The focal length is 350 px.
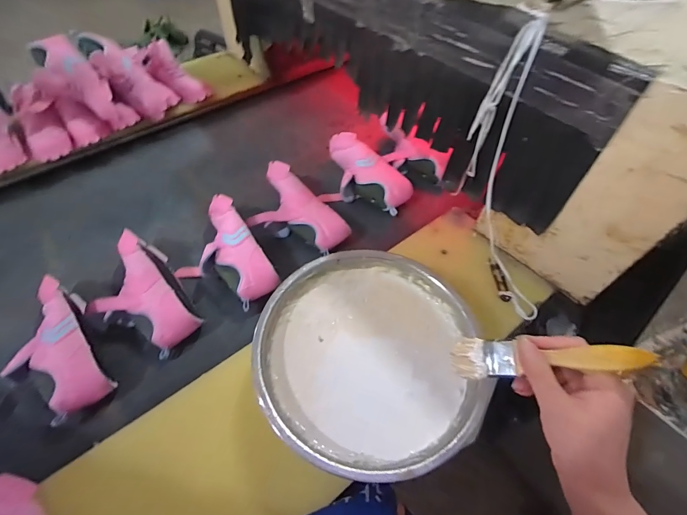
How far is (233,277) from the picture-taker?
0.692 m

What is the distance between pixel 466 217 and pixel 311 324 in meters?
0.448

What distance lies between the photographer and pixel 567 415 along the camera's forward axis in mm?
292

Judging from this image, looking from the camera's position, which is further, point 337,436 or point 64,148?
point 64,148

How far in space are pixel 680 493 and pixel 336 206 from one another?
50.46 inches

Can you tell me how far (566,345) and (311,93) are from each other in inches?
41.85

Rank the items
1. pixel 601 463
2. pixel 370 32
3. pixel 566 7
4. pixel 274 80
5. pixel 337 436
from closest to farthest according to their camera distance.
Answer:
1. pixel 601 463
2. pixel 337 436
3. pixel 566 7
4. pixel 370 32
5. pixel 274 80

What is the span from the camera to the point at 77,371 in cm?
54.5

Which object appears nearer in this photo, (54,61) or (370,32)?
(370,32)

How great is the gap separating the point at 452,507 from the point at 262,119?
4.193 feet

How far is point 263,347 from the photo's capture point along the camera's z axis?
0.525 m

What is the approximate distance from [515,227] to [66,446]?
86.3cm

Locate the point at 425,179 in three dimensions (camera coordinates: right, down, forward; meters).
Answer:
(0.220, -0.212, 0.947)

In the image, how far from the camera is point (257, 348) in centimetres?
51.5

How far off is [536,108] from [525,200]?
172 mm

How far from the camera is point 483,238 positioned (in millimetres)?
761

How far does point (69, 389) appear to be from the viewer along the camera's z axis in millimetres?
542

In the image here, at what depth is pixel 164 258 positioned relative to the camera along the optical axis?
30.46 inches

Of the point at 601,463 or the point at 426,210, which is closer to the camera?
the point at 601,463

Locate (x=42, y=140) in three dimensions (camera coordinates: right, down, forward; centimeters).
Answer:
(-76.8, -29.8, 86.6)

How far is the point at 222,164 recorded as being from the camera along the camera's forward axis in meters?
1.062

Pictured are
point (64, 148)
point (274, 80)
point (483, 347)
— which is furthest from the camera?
point (274, 80)

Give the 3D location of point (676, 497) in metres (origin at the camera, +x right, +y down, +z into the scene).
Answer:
(0.962, 0.695, 1.052)
